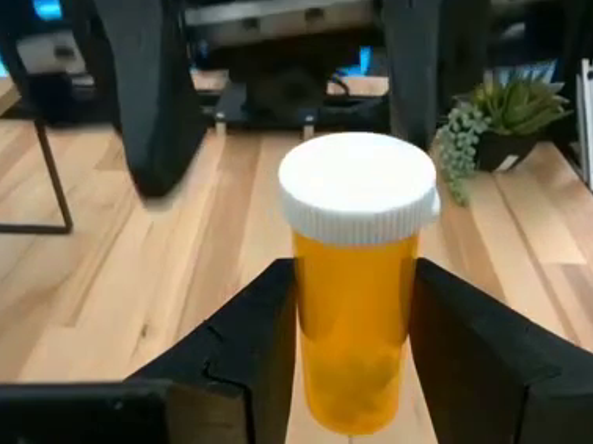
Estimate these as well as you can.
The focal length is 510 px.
After exchanging the positions of the plant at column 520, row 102 and the ribbed white cap at column 358, row 179, would the camera see the ribbed white cap at column 358, row 179 as the nearer of the two?
a) no
b) yes
a) no
If y coordinates were measured upward from the bottom edge of the photo, which of the ribbed white cap at column 358, row 179 or the plant would have the smaller y?
a) the ribbed white cap
b) the plant
a) the ribbed white cap
Supposing the image were spun a quarter turn twice, would the plant lie to the left or right of the ribbed white cap at column 358, row 179?
a) left
b) right
a) left
Making a two-panel strip of the ribbed white cap at column 358, row 179 and the plant arranged as they are in the photo, which panel goes on the left, the plant or the ribbed white cap at column 358, row 179?
a) the ribbed white cap
b) the plant
a) the ribbed white cap
Would a stick that only spans the distance from the camera to the ribbed white cap at column 358, row 179 be long enough to touch the plant from the camera?
a) no
b) yes
a) no
